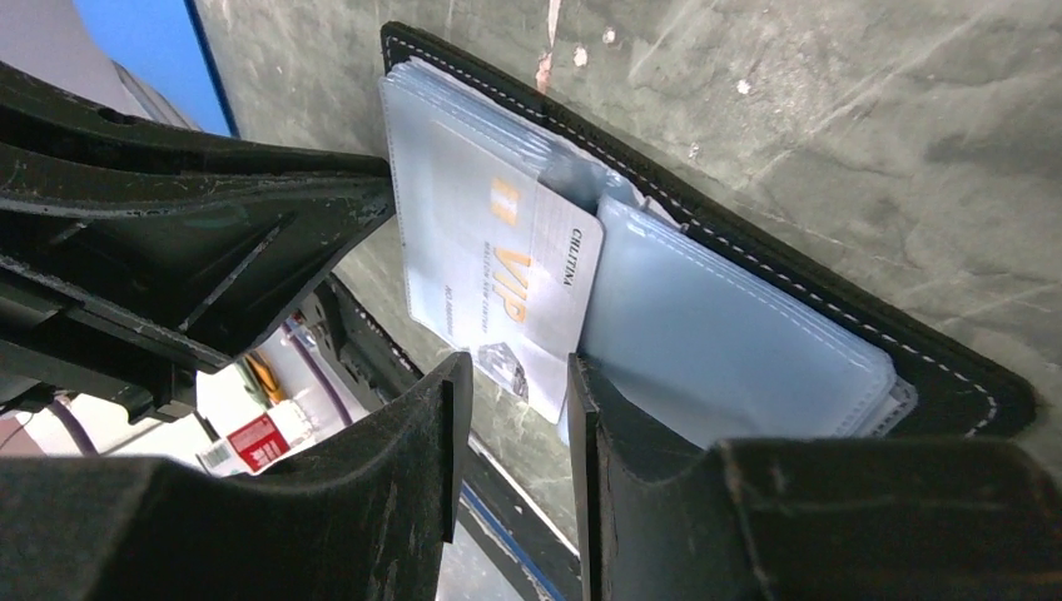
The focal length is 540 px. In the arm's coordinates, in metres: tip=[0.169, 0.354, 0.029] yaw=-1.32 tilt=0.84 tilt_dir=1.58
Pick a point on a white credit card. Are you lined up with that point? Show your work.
White credit card: pixel (502, 262)
Spot straight below the gripper: (540, 352)
Gap right in the image ≈ -0.012 m
Gap up in the image ≈ 0.026 m
Image right, in the arm's axes = (cos(yaw), sin(yaw)) = (cos(-1.32), sin(-1.32)) = (0.248, -0.969)
Image up, in the arm's axes = (-sin(yaw), cos(yaw)) = (0.969, 0.248)
Move = gap right × image right + gap up × image up = -0.012 × (0.248, -0.969) + 0.026 × (0.969, 0.248) = (0.022, 0.018) m
New position = tip + move = (0.169, 0.354) + (0.022, 0.018) = (0.191, 0.372) m
Length of the move = √(0.022² + 0.018²) = 0.028 m
Lined up (within 0.02 m)? 0.028 ≥ 0.02, so no
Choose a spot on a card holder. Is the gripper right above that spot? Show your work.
Card holder: pixel (974, 400)
Spot straight below the gripper: (540, 352)
Gap right in the image ≈ 0.086 m
Gap up in the image ≈ 0.046 m (as if seen from straight overhead; perspective puts the point's pixel below the landing spot)
Image right, in the arm's axes = (cos(yaw), sin(yaw)) = (cos(-1.32), sin(-1.32)) = (0.248, -0.969)
Image up, in the arm's axes = (-sin(yaw), cos(yaw)) = (0.969, 0.248)
Move = gap right × image right + gap up × image up = 0.086 × (0.248, -0.969) + 0.046 × (0.969, 0.248) = (0.066, -0.072) m
New position = tip + move = (0.169, 0.354) + (0.066, -0.072) = (0.235, 0.282) m
Length of the move = √(0.066² + (-0.072)²) = 0.098 m
Lined up (within 0.02 m)? 0.098 ≥ 0.02, so no
